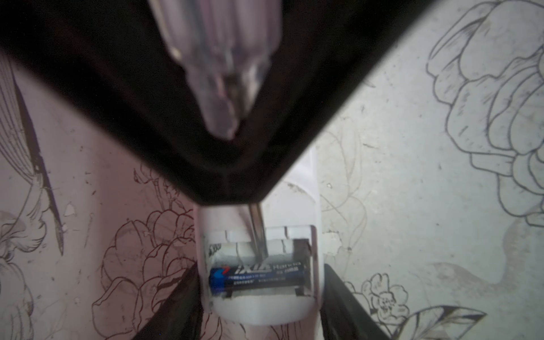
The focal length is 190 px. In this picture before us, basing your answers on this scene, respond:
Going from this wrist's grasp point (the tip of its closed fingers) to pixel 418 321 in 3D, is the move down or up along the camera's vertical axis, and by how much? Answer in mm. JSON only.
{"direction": "down", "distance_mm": 20}

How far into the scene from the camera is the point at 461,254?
0.302ft

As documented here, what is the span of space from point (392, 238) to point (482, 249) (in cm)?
4.1

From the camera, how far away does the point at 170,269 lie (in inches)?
4.09

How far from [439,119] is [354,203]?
0.056m

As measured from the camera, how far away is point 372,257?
9.5cm

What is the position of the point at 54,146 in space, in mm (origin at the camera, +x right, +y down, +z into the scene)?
(-118, -11, 109)

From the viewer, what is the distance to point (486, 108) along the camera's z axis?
91mm

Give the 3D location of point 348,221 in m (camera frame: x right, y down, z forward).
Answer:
(0.044, 0.026, 0.096)

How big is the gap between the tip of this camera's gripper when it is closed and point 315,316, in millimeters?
35

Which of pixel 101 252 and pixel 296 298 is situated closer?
pixel 296 298

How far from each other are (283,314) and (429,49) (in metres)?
0.134

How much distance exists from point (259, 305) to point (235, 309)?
10 millimetres

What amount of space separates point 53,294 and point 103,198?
6.1cm

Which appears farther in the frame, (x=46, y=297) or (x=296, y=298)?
(x=46, y=297)

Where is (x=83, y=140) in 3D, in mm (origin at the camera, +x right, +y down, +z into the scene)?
(-100, -13, 108)

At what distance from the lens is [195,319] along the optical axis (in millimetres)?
81

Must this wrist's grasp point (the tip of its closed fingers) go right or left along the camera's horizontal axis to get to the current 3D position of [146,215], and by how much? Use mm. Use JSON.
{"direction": "left", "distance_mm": 62}

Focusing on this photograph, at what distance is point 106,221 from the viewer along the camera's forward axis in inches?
4.20

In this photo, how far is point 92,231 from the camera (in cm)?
10.7

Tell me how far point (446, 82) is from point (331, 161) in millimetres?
65

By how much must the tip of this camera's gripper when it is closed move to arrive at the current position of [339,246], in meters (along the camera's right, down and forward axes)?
(0.040, -0.013, 0.002)

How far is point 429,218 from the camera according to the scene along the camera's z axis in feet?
0.305

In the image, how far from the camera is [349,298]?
6.9 cm
